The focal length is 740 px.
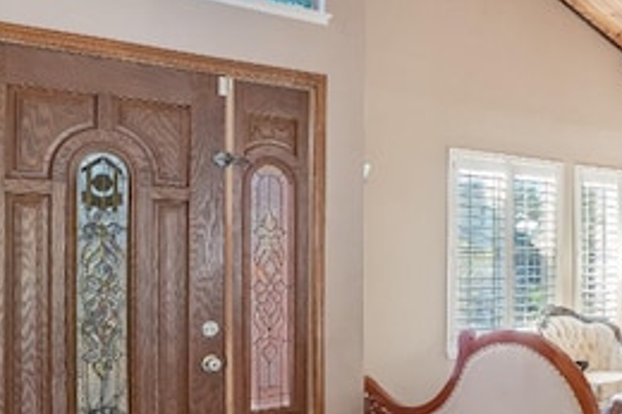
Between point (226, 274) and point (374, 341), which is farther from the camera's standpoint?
point (374, 341)

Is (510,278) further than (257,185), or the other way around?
(510,278)

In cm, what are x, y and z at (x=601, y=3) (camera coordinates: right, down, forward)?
(251, -177, 621)

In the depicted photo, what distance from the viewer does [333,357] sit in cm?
371

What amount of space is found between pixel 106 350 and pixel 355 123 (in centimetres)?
157

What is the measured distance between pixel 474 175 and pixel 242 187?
106 inches

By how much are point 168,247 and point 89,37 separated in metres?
0.89

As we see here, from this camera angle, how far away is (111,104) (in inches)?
132

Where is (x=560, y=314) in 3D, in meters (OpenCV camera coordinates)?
(2.10, 0.90, 5.96)

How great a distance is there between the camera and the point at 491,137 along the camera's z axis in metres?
5.86

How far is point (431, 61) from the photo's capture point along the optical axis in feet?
18.5

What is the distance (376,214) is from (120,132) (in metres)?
2.30

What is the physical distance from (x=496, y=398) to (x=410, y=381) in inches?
93.4

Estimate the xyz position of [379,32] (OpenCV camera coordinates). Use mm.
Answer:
(515, -1233, 5440)

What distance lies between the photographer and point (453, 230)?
5.57m

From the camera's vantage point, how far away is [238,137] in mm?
3579

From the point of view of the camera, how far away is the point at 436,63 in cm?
565

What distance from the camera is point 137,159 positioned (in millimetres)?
3392

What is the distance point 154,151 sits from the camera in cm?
342

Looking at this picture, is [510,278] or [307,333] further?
[510,278]

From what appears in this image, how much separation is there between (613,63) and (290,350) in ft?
15.4
